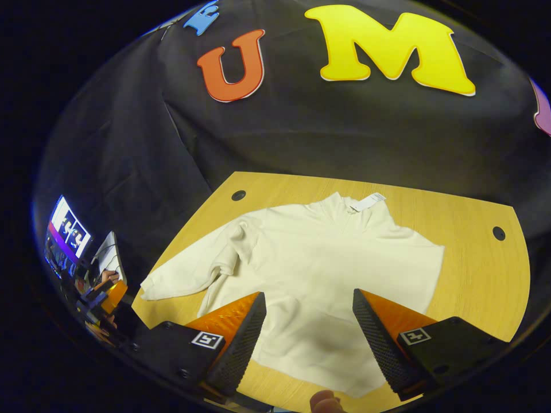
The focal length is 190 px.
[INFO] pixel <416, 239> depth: 0.31 meters
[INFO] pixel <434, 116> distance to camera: 0.25 meters
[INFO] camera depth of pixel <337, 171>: 0.55 meters
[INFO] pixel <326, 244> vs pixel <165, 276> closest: Pixel <326, 244>
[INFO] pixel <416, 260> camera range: 0.28 meters
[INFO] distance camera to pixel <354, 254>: 0.35 meters
